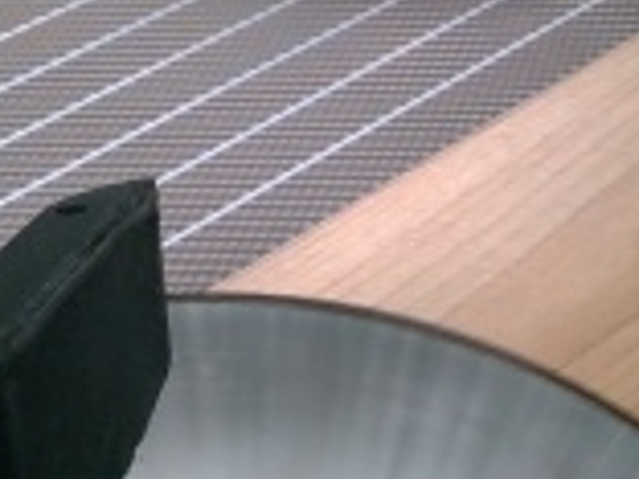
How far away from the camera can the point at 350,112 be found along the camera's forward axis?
0.179 m

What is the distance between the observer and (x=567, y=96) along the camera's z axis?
0.180 m

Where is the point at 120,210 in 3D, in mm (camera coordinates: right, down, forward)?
(-20, -3, 90)

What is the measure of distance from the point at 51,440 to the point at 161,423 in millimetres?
50

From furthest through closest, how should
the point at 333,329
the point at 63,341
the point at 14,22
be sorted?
the point at 14,22 → the point at 333,329 → the point at 63,341

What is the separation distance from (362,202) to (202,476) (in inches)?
2.49

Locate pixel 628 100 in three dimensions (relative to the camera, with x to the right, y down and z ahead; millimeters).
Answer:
(64, -29, 179)

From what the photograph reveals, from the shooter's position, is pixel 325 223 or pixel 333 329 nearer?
pixel 333 329

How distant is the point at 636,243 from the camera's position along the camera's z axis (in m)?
0.162

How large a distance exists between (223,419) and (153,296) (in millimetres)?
34

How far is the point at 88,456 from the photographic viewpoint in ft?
0.264

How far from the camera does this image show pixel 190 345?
11.8 cm

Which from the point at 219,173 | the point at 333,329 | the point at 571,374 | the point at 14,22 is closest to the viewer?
the point at 333,329

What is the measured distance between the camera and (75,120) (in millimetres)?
180

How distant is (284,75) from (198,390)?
0.275 feet

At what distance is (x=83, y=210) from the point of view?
0.090m

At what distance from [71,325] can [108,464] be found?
0.015m

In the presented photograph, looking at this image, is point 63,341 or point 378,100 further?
point 378,100

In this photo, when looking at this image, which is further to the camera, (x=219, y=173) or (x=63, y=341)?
(x=219, y=173)

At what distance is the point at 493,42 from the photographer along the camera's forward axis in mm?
187

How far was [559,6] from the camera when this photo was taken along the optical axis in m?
0.192

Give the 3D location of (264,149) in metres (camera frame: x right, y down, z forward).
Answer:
(-0.010, -0.018, 0.175)

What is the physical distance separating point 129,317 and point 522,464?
0.181 ft
